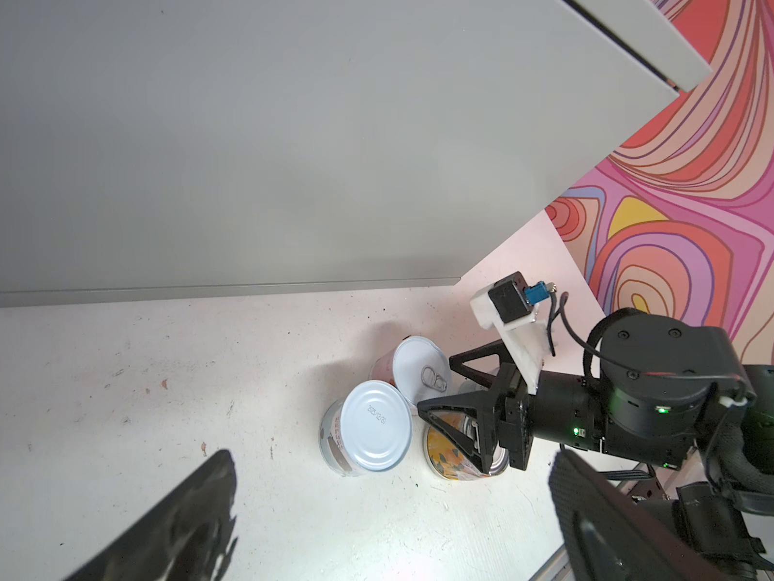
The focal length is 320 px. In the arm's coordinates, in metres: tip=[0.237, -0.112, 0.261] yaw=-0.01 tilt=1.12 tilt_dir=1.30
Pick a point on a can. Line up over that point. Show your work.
Can: pixel (367, 424)
Where the gripper would land: (251, 503)
Gap right in the image ≈ 0.078 m
Gap up in the image ≈ 0.056 m
Image right, in the arm's axes = (cos(yaw), sin(yaw)) = (cos(-0.01), sin(-0.01)) = (1.000, -0.010)
Image up, in the arm's axes = (-sin(yaw), cos(yaw)) = (0.010, 1.000)
Move = gap right × image right + gap up × image up = 0.078 × (1.000, -0.010) + 0.056 × (0.010, 1.000) = (0.079, 0.055) m
New position = tip + move = (0.237, -0.112) + (0.079, 0.055) = (0.316, -0.057) m
Distance to move = √(0.079² + 0.055²) = 0.096 m
Already lined up (within 0.02 m)? 0.096 ≥ 0.02, so no
